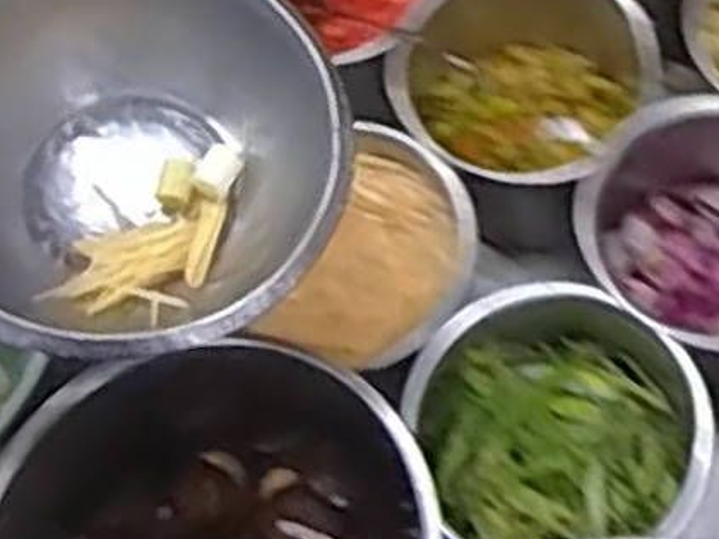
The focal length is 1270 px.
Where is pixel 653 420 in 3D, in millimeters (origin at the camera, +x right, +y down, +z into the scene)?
(127, 65, 540)

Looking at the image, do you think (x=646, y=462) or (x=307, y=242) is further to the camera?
(x=646, y=462)

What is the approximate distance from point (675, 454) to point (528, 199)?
16.8 centimetres

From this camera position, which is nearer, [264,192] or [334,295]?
[264,192]

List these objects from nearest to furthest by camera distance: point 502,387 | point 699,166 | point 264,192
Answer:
point 264,192 < point 502,387 < point 699,166

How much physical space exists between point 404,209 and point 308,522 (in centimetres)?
14.8

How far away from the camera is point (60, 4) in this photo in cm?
46.3

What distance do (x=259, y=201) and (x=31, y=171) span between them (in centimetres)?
8.3

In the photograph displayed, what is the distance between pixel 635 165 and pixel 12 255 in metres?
0.29

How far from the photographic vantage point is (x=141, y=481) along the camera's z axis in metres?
0.58

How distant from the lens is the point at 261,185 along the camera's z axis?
0.48 metres

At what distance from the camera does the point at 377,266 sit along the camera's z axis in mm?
577

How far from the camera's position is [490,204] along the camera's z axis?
0.62 metres

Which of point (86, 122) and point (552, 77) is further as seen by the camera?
point (552, 77)

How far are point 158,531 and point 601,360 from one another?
0.20 meters

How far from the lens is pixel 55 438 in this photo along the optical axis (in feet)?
1.88

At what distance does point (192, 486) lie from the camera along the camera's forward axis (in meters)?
0.56

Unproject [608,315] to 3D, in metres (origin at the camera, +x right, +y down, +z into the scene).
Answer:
(0.108, 0.020, 0.544)

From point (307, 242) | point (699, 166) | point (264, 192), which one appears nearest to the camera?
point (307, 242)

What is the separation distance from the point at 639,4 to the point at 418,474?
255 mm

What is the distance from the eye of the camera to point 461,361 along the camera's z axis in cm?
55.1

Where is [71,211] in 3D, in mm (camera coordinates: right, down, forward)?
(-107, -22, 489)

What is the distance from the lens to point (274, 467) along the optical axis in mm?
575
